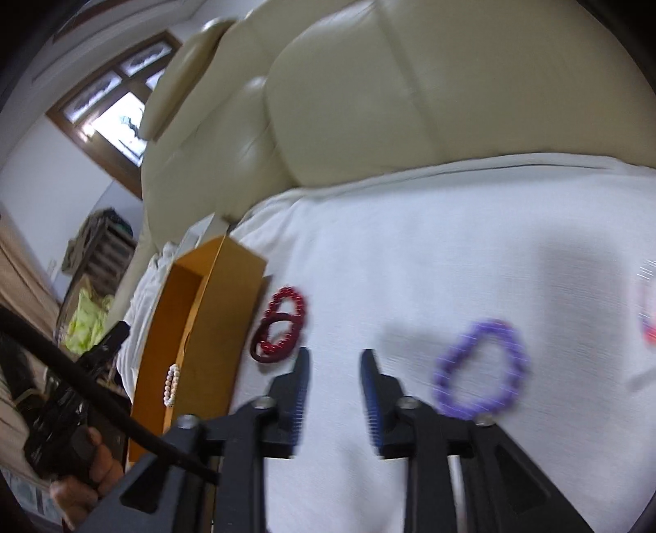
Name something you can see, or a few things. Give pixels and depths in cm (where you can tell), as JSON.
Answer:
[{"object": "red bead bracelet", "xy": [286, 316]}, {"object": "purple bead bracelet", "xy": [444, 382]}, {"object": "dark red hair tie", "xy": [266, 352]}, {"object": "pink bracelet", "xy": [645, 324]}, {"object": "box", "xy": [230, 320], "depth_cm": 24.4}]

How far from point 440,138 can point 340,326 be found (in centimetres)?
20.8

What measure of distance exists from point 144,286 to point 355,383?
87.9 centimetres

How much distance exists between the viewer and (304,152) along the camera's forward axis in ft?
1.05

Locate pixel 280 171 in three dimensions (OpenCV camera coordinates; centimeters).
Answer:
(-8.8, -19.9, 38.9)

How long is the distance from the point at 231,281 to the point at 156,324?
20.8 centimetres

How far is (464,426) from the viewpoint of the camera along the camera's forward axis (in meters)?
0.07

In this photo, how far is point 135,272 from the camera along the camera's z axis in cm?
76.1

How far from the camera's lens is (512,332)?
0.401 ft

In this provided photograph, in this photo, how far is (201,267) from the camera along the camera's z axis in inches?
14.03

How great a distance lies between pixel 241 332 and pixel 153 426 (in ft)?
0.90

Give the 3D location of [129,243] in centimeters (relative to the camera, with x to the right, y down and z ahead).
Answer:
(-167.7, -37.4, 156.4)

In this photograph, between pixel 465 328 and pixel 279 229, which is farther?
pixel 279 229

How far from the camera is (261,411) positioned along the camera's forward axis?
7.5 centimetres

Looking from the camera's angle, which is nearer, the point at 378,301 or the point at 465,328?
the point at 465,328

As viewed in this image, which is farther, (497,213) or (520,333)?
(497,213)

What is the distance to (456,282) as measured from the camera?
0.16m

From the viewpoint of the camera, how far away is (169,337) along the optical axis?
34.7 cm
